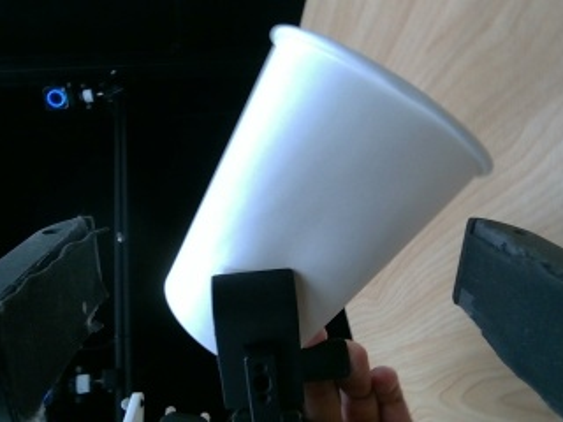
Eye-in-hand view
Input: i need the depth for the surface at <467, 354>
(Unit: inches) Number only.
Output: 10.7
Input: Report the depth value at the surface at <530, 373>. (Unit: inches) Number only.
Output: 2.9
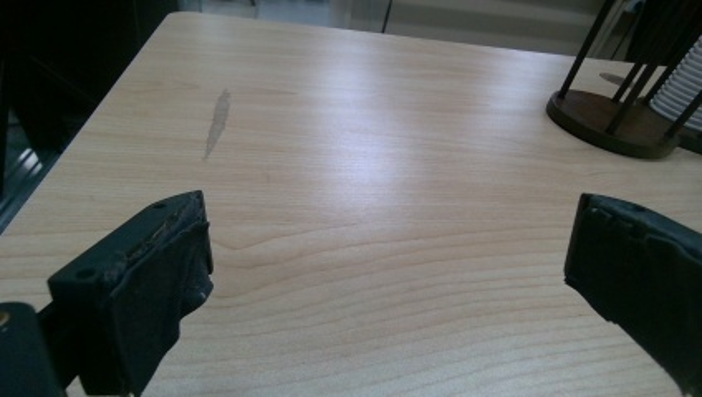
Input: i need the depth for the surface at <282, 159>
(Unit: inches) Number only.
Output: 8.5
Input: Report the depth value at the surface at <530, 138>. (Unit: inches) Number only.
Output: 11.5
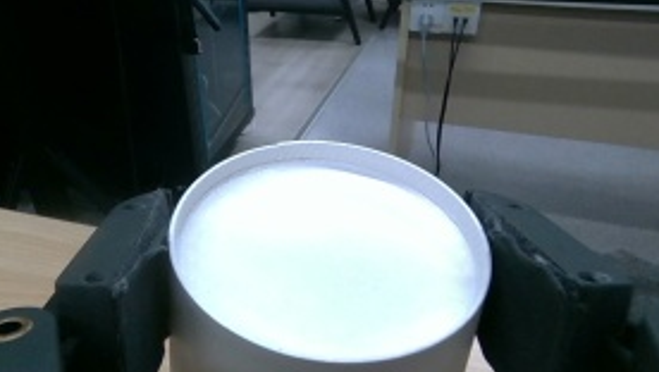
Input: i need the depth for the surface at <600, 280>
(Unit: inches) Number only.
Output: 2.8
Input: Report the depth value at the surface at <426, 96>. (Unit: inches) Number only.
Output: 59.8
